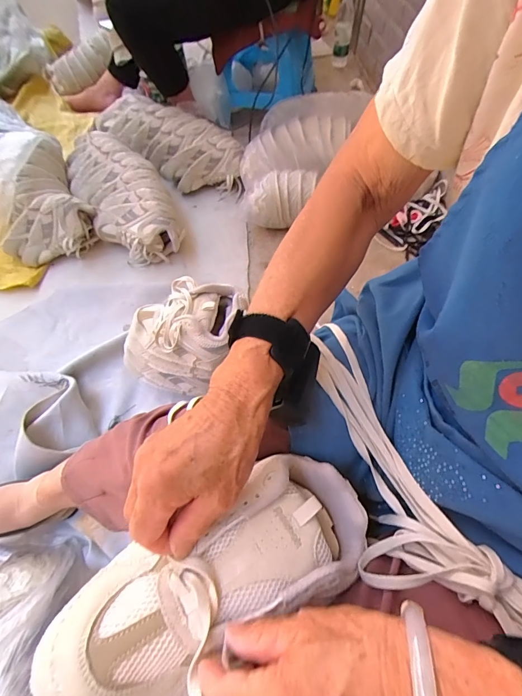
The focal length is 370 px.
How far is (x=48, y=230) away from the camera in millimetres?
928

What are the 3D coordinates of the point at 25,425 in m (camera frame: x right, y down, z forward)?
(-0.406, 0.134, 0.630)

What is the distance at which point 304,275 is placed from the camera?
268 millimetres

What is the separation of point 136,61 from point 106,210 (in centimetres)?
63.2

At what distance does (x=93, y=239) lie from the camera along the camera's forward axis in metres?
0.99

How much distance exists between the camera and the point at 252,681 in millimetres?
180

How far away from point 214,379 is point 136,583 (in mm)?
150

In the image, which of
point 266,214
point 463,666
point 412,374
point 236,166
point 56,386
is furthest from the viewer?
point 236,166

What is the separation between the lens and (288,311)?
0.858ft

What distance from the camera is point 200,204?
3.604 ft

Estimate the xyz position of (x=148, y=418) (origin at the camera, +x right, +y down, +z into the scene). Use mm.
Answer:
(-118, 74, 383)

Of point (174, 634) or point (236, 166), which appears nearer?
point (174, 634)

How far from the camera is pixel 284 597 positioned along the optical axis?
23.6 centimetres

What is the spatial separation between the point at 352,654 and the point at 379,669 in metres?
0.01

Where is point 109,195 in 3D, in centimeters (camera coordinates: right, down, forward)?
(-40.5, -40.7, 97.5)

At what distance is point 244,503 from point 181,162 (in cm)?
107.4

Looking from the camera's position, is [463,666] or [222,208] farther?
[222,208]

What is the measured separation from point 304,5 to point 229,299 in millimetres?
921

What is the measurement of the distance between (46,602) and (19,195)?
3.028 ft

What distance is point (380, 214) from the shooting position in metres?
0.30

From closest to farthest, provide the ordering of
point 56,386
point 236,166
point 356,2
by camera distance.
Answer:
1. point 56,386
2. point 236,166
3. point 356,2

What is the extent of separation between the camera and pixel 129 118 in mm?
1119
